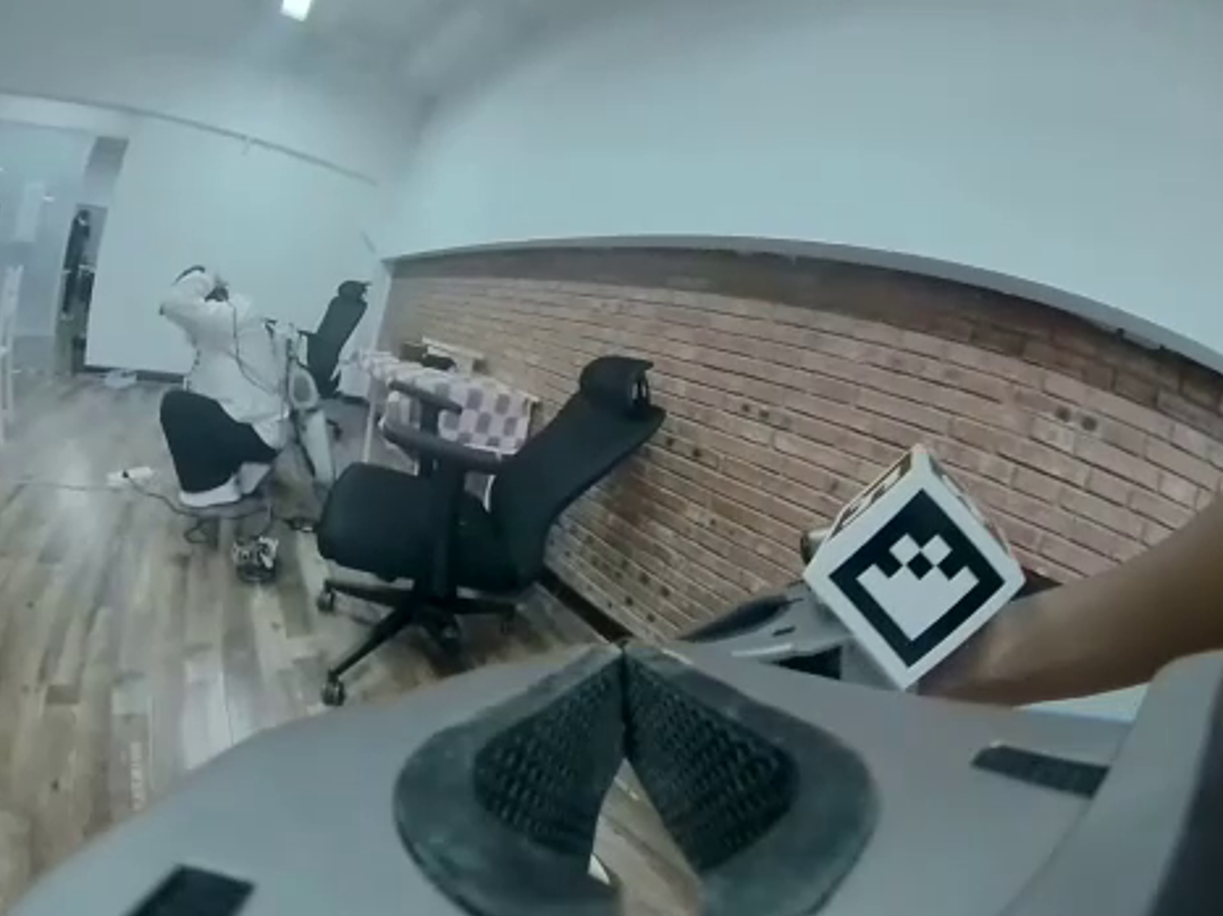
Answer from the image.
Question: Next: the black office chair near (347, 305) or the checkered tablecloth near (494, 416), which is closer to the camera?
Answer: checkered tablecloth

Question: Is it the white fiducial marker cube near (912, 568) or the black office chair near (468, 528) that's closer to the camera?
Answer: white fiducial marker cube

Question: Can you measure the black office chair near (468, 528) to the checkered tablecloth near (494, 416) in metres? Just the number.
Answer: 0.62

